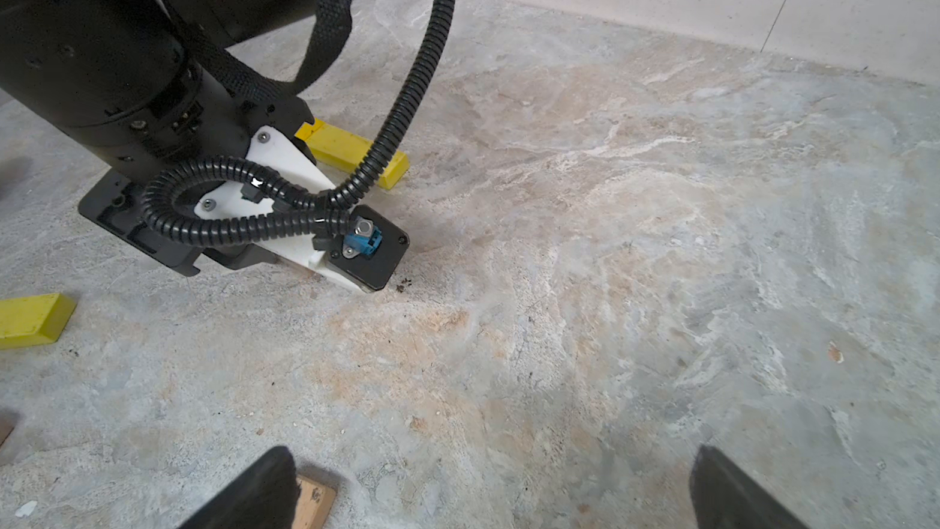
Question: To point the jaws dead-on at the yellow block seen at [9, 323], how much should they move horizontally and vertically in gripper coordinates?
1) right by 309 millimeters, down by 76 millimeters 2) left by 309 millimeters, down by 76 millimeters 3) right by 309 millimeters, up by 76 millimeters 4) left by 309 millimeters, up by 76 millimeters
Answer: 2)

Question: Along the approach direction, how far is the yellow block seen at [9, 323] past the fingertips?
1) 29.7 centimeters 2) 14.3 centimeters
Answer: 2)

